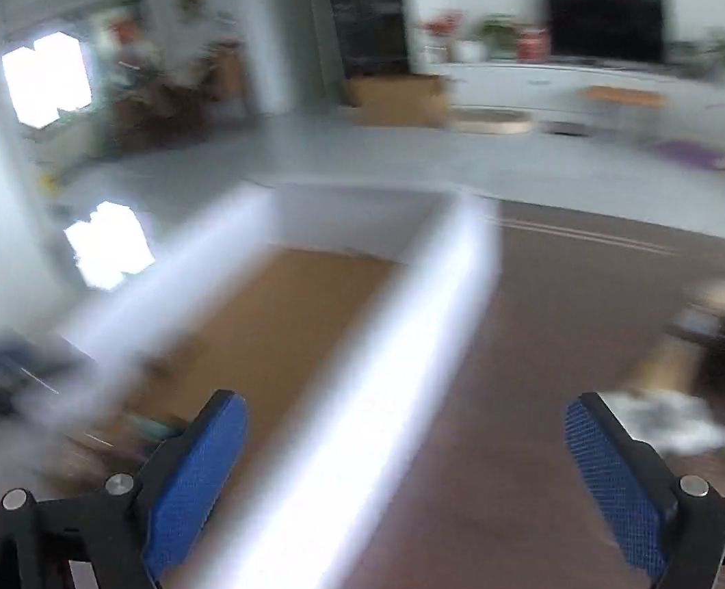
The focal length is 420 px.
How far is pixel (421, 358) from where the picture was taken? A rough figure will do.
I'd estimate 28 centimeters.
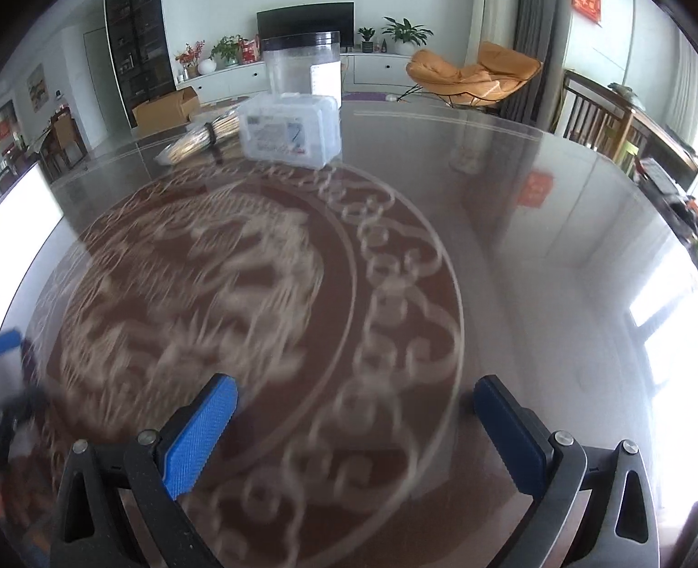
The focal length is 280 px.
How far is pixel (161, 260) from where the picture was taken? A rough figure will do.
I'd estimate 14 centimeters.
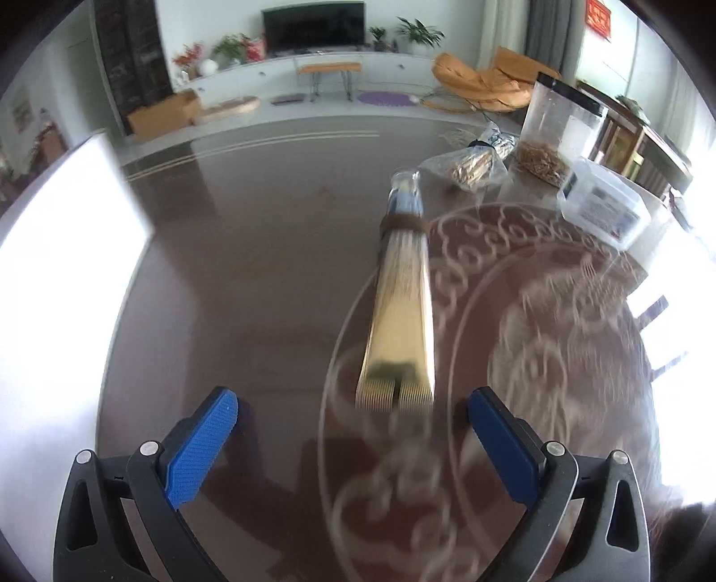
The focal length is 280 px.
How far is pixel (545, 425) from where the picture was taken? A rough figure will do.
I'd estimate 10 centimeters.
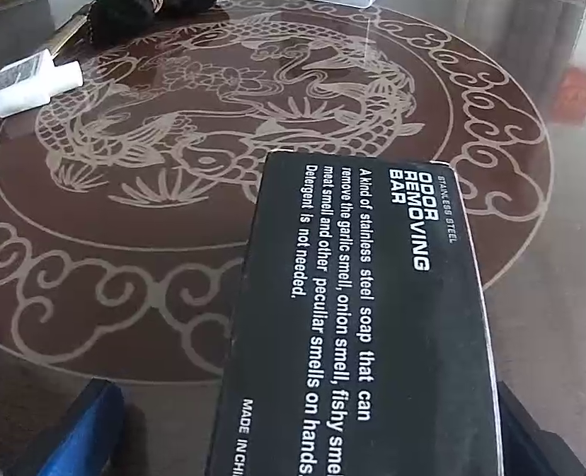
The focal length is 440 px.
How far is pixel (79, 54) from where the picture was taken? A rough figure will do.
I'd estimate 26 centimeters.
